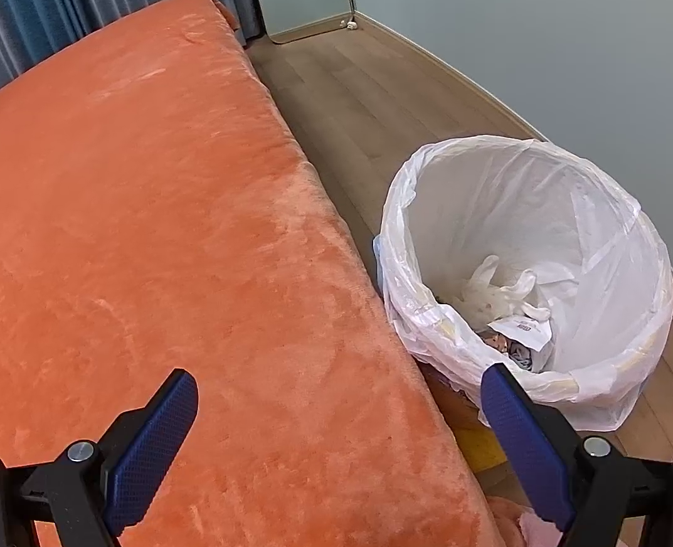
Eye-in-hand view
range to point (564, 398) (cm): 20
which farther point (577, 262) vs point (313, 66): point (313, 66)
lens-to-point (562, 330) distance (cm): 40
estimated depth of point (649, 291) (cm): 24
range to point (646, 426) (cm): 58
3D distance between point (577, 262) and point (564, 398) (cm): 22
